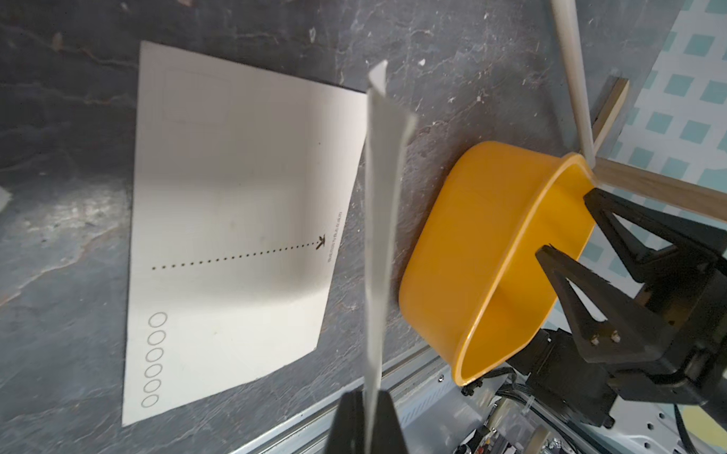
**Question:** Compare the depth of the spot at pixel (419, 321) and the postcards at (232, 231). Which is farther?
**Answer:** spot at pixel (419, 321)

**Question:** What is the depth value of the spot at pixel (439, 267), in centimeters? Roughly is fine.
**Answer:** 23

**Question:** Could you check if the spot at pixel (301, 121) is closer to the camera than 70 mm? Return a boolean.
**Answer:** False

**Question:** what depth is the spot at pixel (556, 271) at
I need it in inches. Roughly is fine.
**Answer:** 10

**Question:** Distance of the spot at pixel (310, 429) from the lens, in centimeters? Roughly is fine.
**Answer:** 26

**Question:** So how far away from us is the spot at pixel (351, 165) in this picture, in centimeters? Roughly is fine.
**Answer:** 18

